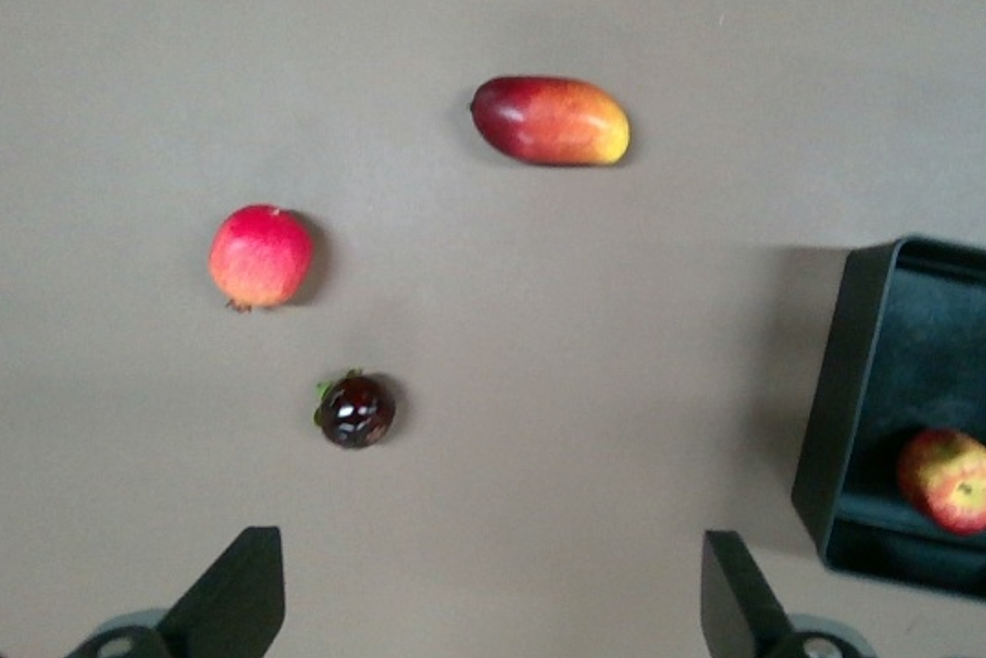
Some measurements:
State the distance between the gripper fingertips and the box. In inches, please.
16.7 in.

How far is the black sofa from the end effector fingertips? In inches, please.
Not in the image.

